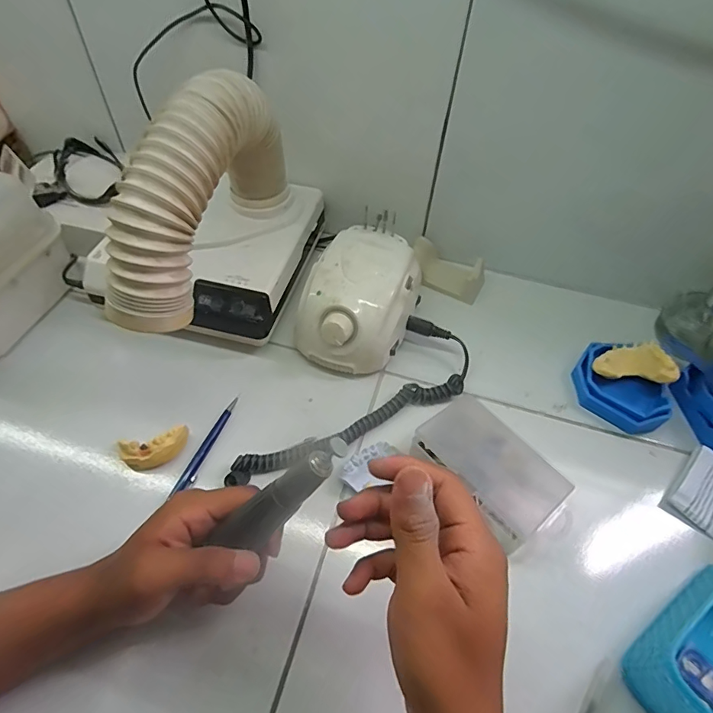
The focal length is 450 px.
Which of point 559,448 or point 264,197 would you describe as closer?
point 264,197

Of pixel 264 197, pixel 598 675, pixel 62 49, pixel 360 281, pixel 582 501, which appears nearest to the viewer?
pixel 598 675

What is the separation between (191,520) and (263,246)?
288mm

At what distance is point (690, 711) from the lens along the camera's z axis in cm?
26.6

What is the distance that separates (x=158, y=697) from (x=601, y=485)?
58.8 cm

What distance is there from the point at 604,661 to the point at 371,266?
1.173 ft

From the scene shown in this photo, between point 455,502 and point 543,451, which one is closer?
point 455,502

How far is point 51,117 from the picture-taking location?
1097mm

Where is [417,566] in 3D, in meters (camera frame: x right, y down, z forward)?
(0.028, 0.098, 0.212)

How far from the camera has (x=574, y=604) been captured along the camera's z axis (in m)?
0.335

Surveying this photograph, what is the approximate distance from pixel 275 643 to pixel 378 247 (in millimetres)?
344

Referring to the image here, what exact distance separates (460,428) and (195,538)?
0.233 metres

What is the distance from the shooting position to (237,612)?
1.070 ft

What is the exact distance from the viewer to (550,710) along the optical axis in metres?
0.300

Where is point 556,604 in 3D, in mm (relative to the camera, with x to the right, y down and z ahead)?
(148, 185, 337)

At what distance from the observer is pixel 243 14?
0.408 meters

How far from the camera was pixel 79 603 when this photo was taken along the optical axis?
267 millimetres

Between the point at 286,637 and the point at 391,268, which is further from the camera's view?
the point at 391,268

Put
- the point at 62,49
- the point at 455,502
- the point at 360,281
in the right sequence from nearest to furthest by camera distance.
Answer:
the point at 455,502, the point at 360,281, the point at 62,49

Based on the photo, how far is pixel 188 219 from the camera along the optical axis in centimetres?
33.0

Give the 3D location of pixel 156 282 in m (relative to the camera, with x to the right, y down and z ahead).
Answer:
(-0.144, -0.054, 0.325)

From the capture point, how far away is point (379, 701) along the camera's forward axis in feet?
0.952

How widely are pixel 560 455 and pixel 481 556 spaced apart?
0.533 m
